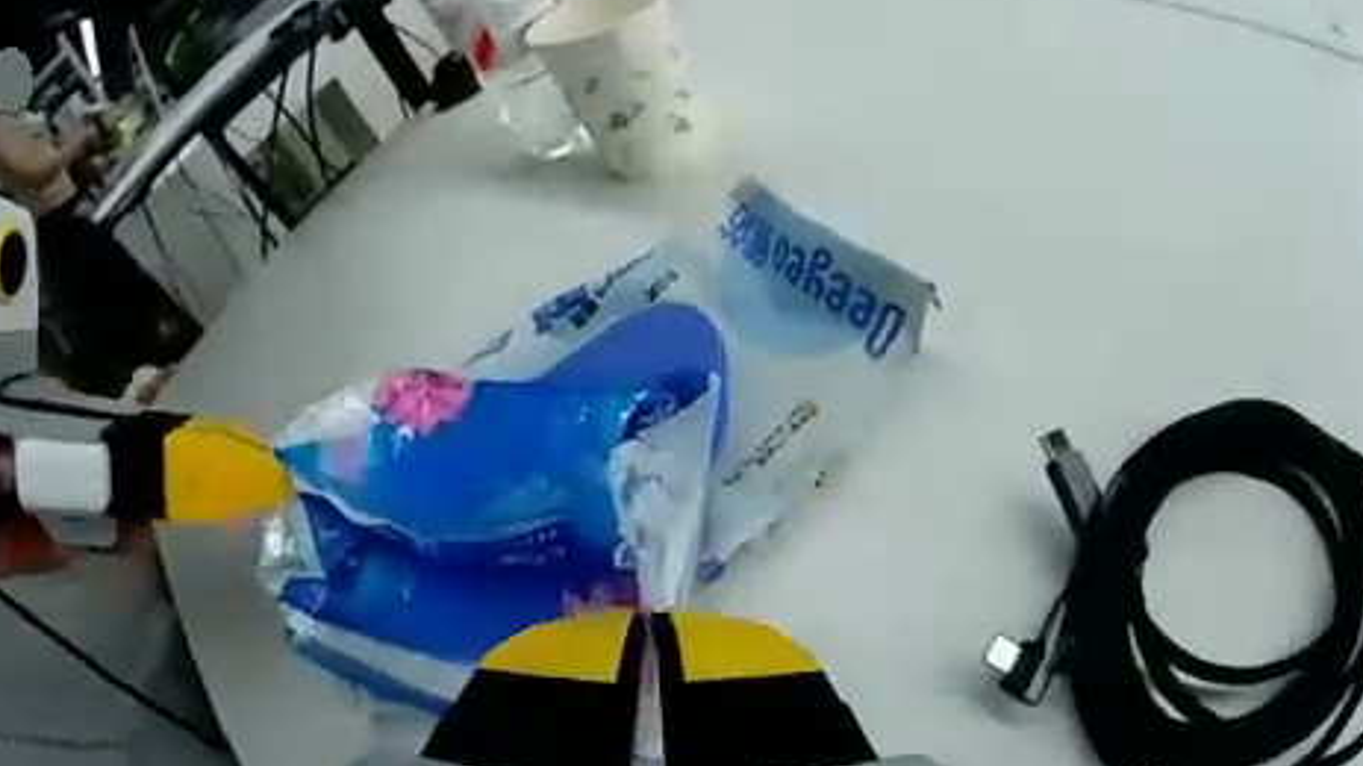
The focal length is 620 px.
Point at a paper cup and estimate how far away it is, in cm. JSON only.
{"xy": [607, 45], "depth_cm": 23.5}
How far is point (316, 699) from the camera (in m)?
0.167
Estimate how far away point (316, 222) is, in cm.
45.0
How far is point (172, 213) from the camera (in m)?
1.269
